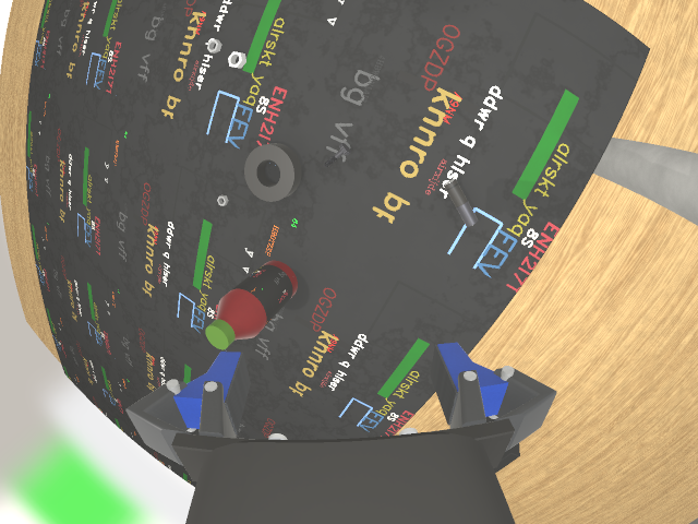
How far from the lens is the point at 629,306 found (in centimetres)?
112.7

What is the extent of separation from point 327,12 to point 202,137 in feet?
0.74

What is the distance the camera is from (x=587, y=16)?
0.22m

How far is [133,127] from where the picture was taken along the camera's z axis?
0.43 metres

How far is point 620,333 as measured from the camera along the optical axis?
118.4cm

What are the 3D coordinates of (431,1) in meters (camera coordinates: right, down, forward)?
(0.083, -0.261, 0.263)

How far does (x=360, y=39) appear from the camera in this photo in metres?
0.30

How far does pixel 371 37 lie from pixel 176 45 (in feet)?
0.90

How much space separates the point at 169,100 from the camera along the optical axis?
393 millimetres

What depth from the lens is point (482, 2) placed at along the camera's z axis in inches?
9.75

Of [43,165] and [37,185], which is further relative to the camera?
[37,185]

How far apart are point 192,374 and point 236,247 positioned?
0.35 meters

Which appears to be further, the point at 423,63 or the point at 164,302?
the point at 164,302

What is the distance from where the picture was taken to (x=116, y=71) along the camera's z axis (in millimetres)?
400

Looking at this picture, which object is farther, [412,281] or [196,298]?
[196,298]

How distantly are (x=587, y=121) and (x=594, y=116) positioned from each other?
0.01 metres

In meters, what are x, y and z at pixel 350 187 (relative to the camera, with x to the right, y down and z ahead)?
(0.002, -0.083, 0.369)
